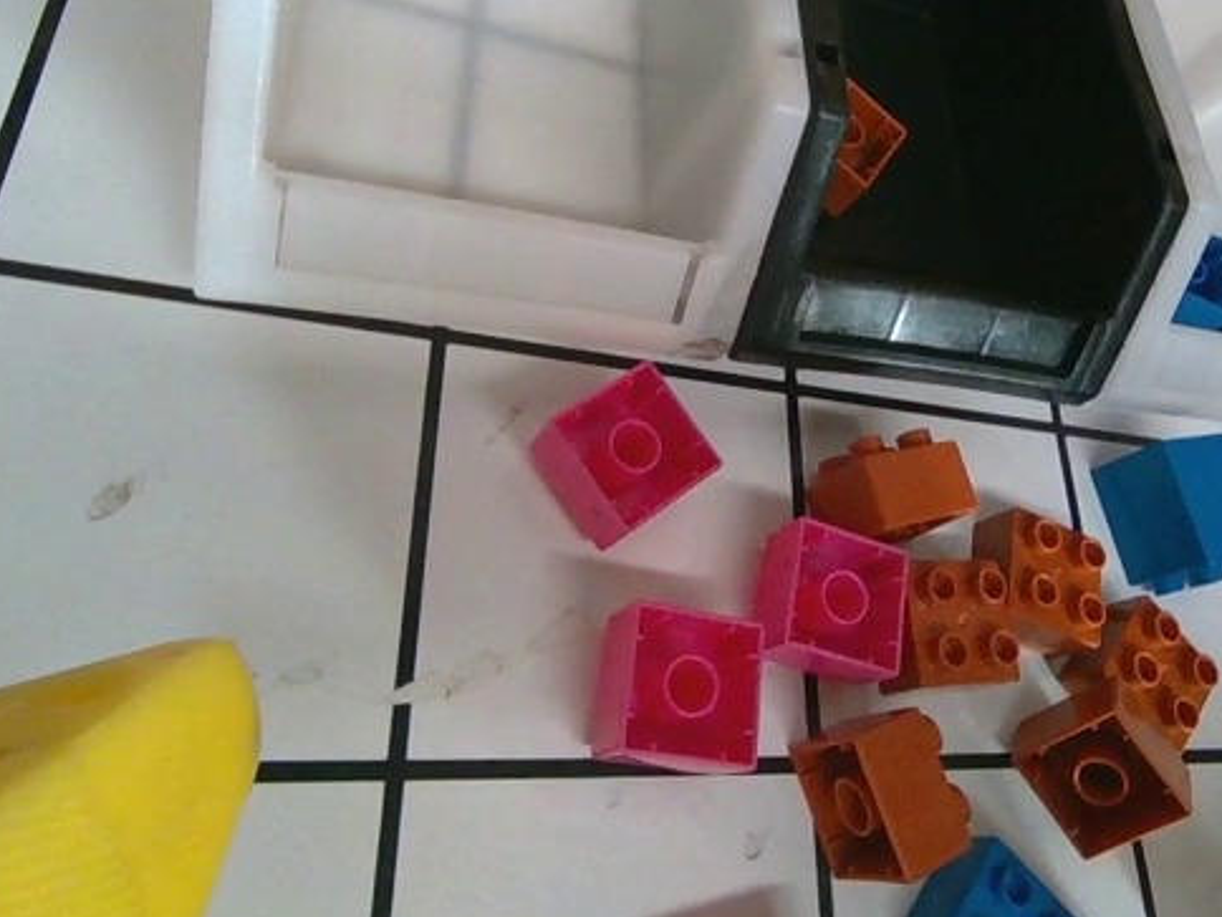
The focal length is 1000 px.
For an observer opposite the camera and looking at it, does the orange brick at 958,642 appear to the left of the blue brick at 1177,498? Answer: No
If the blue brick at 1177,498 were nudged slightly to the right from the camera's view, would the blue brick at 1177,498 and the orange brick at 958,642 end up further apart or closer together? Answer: Further apart
